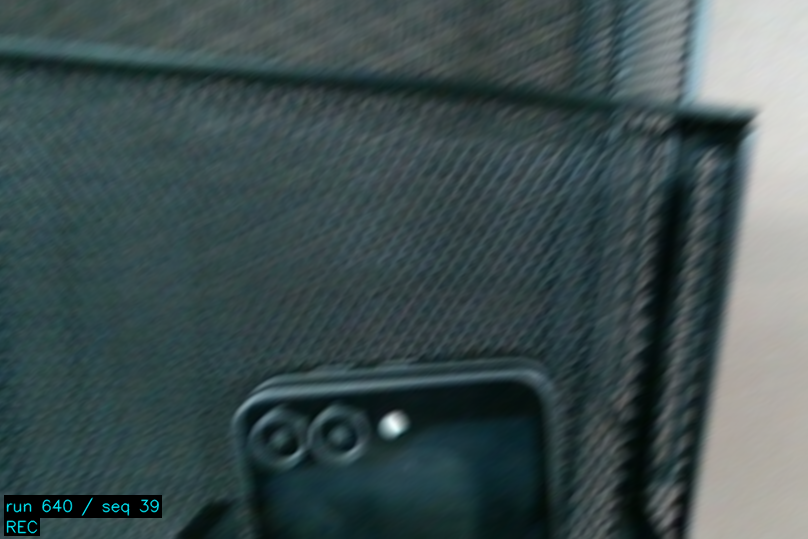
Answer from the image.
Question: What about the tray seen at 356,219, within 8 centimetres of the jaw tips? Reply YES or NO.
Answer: NO

